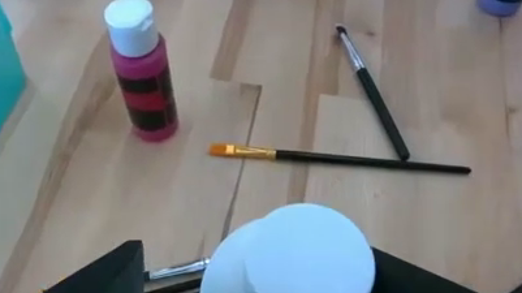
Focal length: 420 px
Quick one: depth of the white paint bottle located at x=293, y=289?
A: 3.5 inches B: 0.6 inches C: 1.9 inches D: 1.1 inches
A
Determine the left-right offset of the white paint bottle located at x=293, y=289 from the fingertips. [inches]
Right by 0.3 inches.
